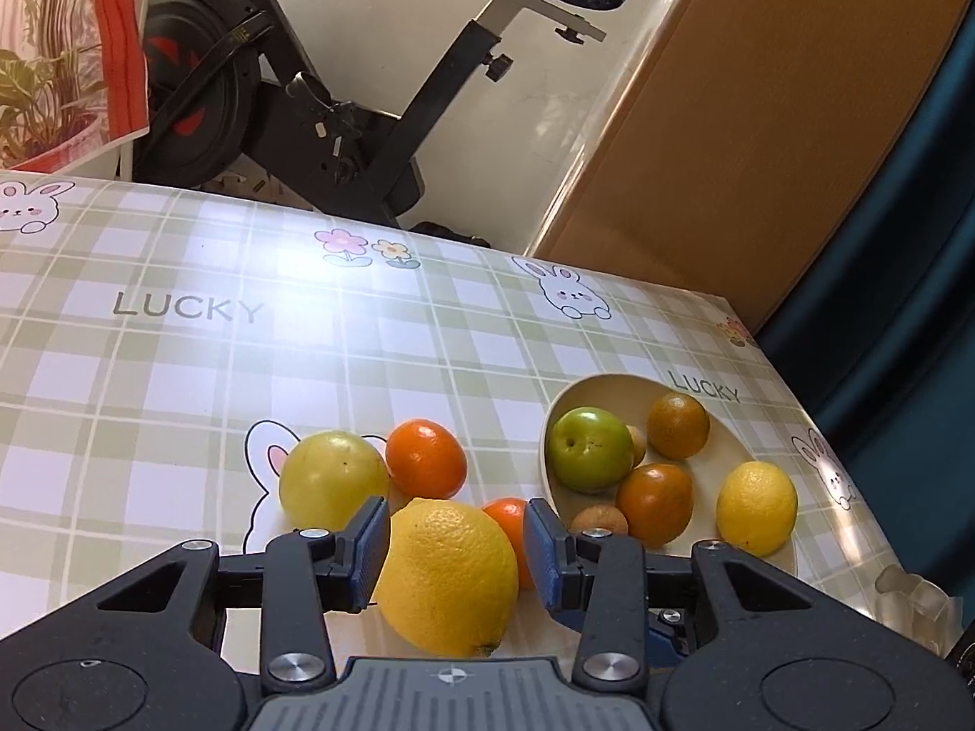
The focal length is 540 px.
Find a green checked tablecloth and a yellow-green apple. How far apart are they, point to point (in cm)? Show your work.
Green checked tablecloth: at (108, 359), depth: about 23.8 cm
Yellow-green apple: at (333, 480), depth: about 20.0 cm
Difference in the image plane: about 14.4 cm
Depth difference = 23.8 - 20.0 = 3.8 cm
Straight-line distance = sqrt(difference in the image plane^2 + depth difference^2) = sqrt(14.4^2 + 3.8^2) = 14.9 cm
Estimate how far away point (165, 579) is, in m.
0.079
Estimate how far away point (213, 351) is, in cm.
27.1
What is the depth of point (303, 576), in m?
0.085
